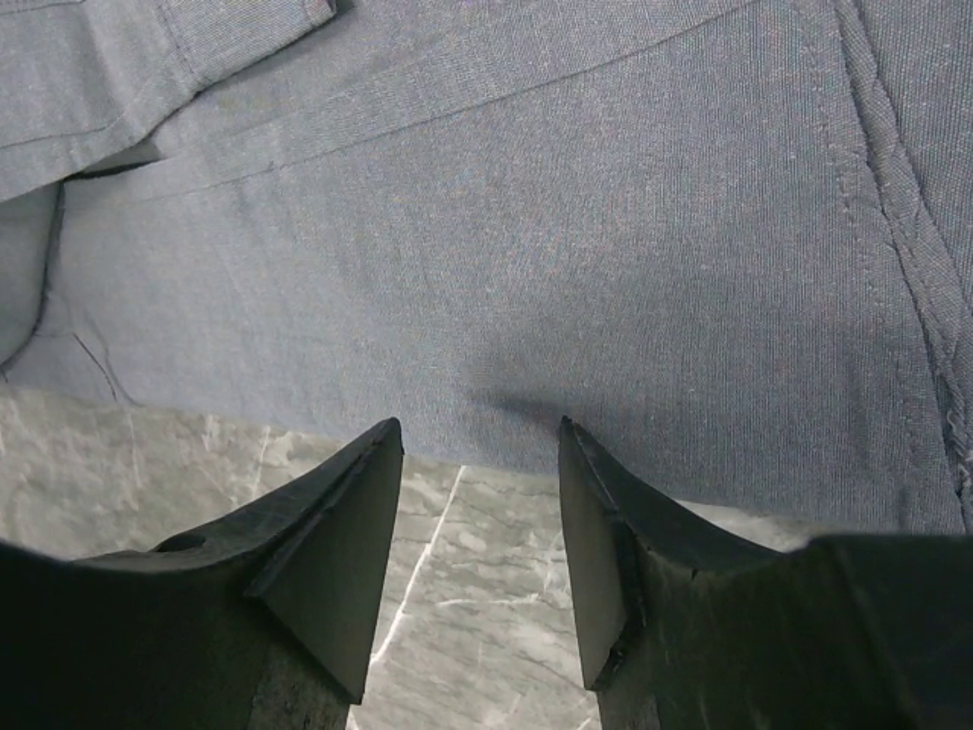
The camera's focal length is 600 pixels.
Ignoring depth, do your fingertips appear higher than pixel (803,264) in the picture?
Nope.
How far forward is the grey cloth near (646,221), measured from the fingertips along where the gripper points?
Approx. 0.9 in.
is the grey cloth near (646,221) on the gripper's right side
Yep
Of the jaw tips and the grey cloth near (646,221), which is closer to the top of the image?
The grey cloth near (646,221).
